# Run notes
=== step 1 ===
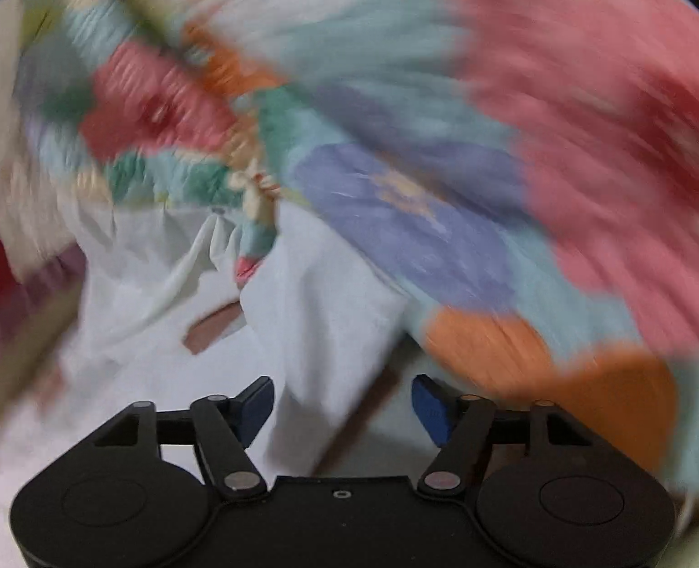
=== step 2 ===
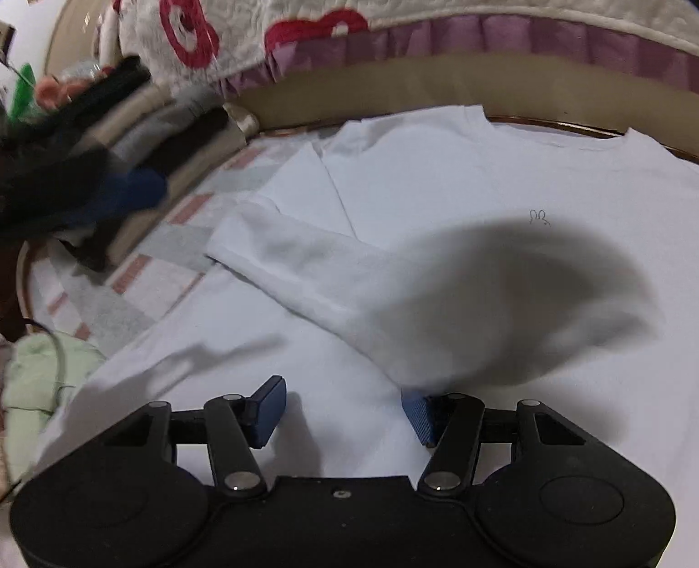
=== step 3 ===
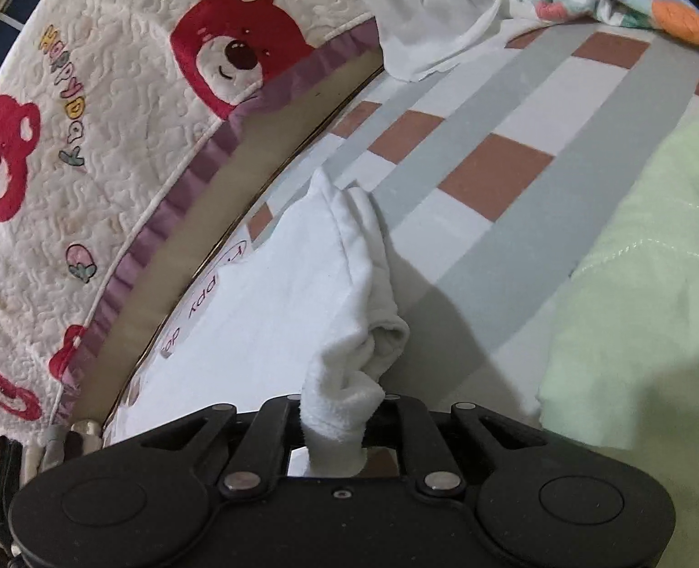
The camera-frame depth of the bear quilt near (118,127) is 36.7 centimeters.
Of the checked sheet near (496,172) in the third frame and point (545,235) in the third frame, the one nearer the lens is point (545,235) in the third frame.
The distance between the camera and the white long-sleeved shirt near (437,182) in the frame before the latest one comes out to 26.0 centimeters.
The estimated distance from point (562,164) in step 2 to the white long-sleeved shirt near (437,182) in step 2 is 11.6 centimeters.
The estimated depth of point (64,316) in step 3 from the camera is 47.3 centimeters.
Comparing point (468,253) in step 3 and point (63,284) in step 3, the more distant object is point (63,284) in step 3.
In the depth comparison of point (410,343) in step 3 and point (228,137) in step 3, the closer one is point (410,343) in step 3.
